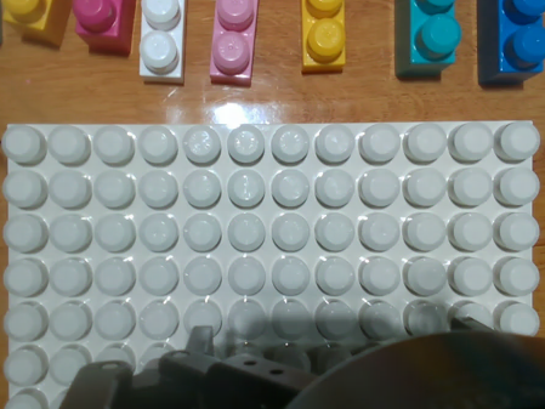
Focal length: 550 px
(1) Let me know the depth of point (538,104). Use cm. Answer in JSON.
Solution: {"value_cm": 43.6}
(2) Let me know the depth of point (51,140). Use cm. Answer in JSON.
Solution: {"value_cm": 37.7}
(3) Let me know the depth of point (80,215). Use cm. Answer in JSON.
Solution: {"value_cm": 38.8}
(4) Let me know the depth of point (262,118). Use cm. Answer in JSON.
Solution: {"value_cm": 42.5}
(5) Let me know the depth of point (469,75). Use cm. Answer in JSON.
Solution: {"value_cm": 43.3}
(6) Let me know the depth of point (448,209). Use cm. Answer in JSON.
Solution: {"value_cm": 40.4}
